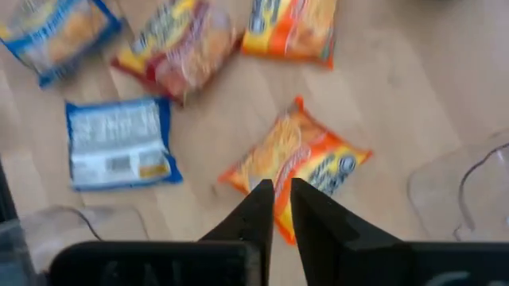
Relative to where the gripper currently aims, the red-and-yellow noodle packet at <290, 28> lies 30mm to the right and 77mm up.
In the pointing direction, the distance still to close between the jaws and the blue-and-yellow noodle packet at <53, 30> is 253mm.
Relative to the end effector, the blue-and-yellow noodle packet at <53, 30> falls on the left.
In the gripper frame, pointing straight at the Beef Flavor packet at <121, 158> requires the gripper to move down.
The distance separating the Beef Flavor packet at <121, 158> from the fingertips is 260mm.
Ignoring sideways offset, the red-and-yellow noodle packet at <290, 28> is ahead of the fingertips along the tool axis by 240mm.
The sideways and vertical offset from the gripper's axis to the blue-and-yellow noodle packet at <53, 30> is 265mm to the left and 77mm up.
